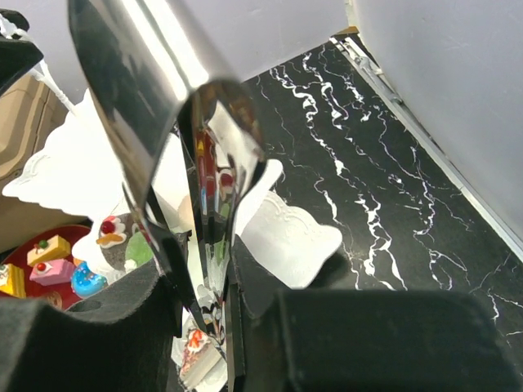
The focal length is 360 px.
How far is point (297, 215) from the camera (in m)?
0.494
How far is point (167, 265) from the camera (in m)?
0.092
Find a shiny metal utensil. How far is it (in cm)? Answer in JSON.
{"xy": [162, 81], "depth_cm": 6.3}
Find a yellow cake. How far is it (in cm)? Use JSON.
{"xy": [51, 249], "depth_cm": 60.1}
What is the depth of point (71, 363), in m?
0.045
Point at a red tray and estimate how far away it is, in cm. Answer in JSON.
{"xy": [59, 293], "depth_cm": 58.3}
